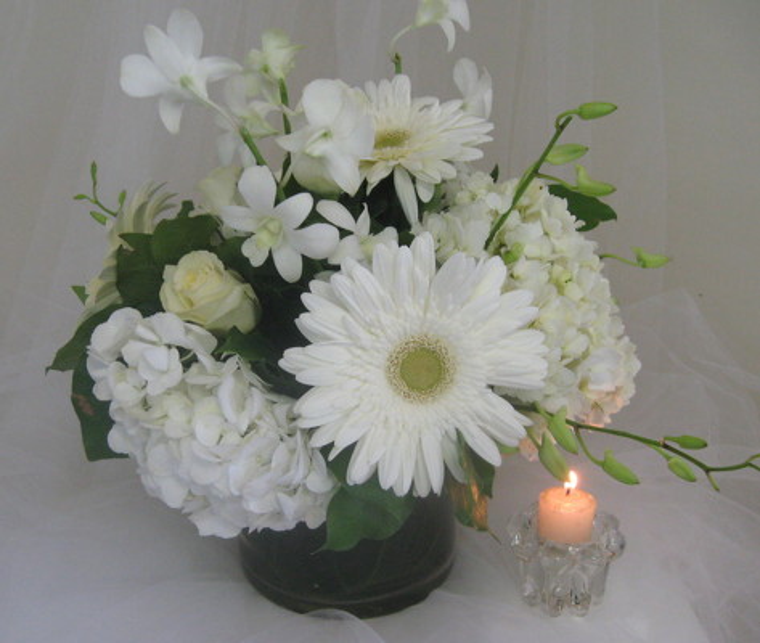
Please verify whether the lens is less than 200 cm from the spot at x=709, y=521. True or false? True
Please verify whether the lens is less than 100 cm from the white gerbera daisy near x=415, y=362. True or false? True
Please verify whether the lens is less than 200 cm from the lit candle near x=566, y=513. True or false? True
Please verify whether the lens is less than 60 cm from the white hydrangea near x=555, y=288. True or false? False
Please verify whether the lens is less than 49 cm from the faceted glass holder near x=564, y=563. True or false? False
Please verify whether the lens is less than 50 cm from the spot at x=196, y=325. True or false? False
